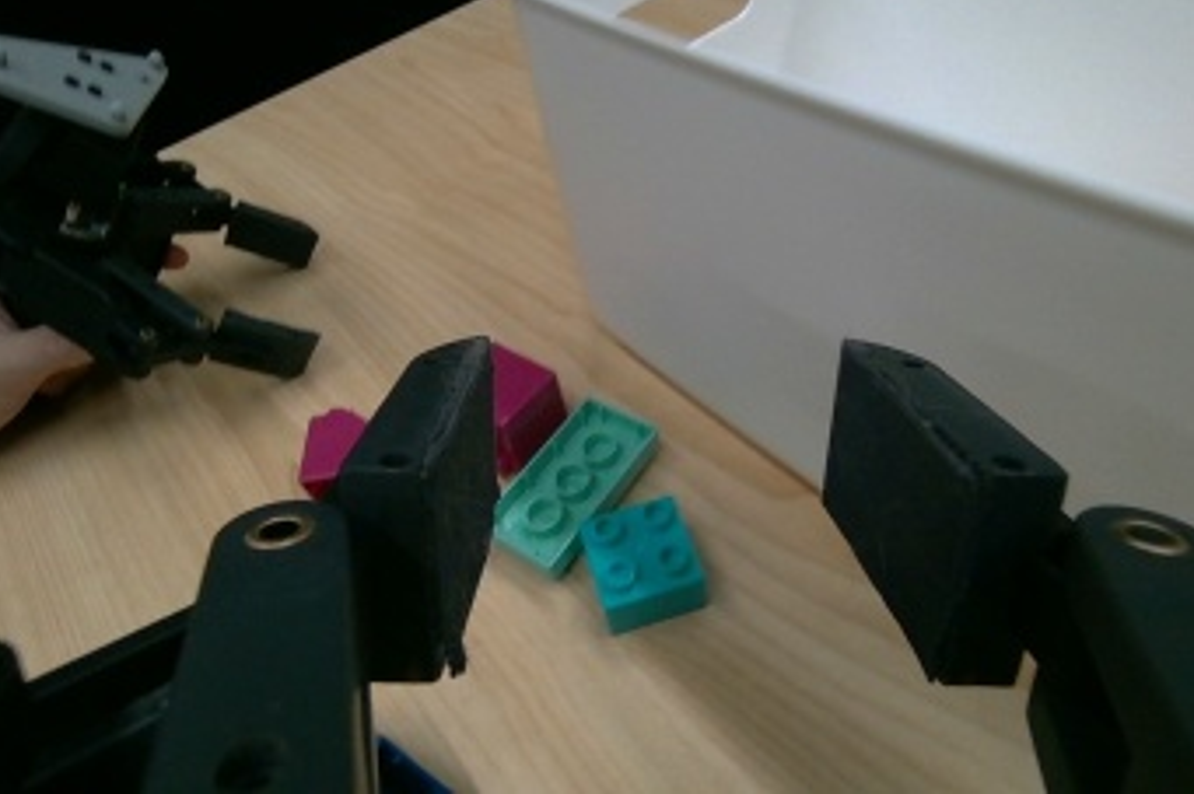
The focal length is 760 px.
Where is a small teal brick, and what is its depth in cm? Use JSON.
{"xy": [642, 561], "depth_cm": 22.8}
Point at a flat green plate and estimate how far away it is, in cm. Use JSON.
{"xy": [575, 480], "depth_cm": 26.4}
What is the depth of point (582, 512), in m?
0.255
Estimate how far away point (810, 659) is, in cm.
22.0
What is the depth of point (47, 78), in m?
0.256
